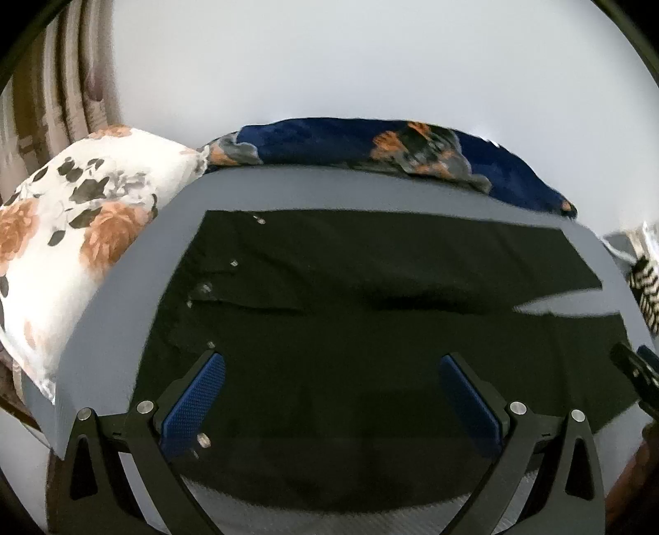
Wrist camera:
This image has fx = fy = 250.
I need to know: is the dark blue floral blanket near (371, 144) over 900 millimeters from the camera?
no
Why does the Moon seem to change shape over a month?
As it orbits Earth, we see different amounts of its sunlit half.
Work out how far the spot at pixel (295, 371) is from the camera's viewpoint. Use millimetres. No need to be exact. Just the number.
220
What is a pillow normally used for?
It is used to support the head while resting or sleeping.
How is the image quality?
Well lit but a bit soft, with wide-angle distortion.
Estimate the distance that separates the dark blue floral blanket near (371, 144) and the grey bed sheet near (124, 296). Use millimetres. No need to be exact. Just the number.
530
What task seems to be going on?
A gripper seems to be about to handle or fold a dark garment or cloth laid out flat.
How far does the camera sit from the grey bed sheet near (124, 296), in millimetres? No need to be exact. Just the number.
276
